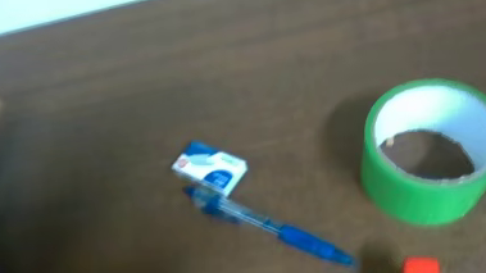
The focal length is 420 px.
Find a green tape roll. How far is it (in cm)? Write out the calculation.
Position in the image: (436, 104)
Edges: (429, 224), (442, 80)
Apparent size = √((442 - 429)² + (224 - 80)²) = 145 px
Actual size ≈ 10.1 cm
Distance from the camera = focal length · actual size / apparent size = 420 · 10.1 / 145 = 29.3 cm
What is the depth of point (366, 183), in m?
0.309
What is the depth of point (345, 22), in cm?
40.7
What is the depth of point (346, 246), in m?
0.297
